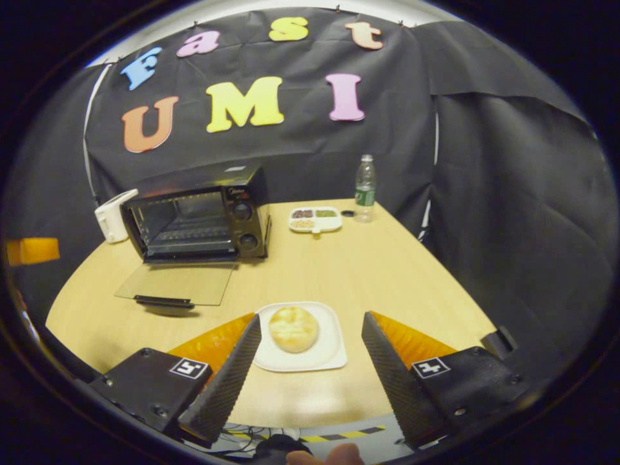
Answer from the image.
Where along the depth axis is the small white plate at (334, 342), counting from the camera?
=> Maybe 26.2 cm.
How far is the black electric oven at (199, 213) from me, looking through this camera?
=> Roughly 59.4 cm.
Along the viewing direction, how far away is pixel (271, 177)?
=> The camera is 88.6 cm from pixel (271, 177).
